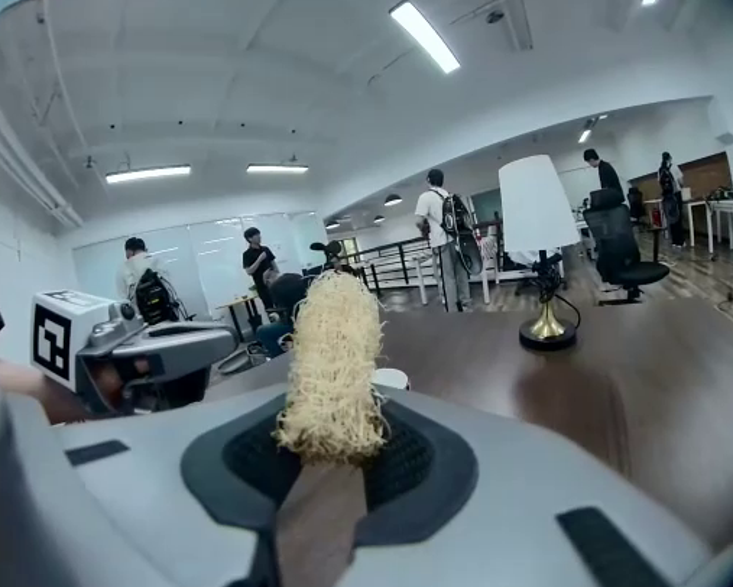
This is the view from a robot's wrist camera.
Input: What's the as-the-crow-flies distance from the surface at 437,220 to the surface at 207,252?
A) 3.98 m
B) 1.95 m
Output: A)
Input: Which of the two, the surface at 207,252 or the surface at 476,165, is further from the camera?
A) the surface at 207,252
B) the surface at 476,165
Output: B)
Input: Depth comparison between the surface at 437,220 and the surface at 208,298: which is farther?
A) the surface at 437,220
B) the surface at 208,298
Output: B)
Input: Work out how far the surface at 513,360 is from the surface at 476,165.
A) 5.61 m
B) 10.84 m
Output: A)
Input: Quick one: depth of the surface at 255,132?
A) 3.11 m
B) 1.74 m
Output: A)
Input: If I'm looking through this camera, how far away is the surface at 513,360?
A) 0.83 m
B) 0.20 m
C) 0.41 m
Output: C)
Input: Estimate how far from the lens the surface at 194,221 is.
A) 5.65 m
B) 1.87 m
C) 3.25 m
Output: C)
